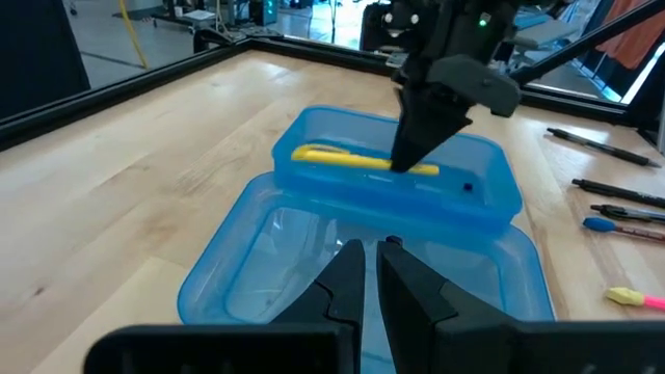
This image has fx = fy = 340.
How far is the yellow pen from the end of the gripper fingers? 19.9 centimetres
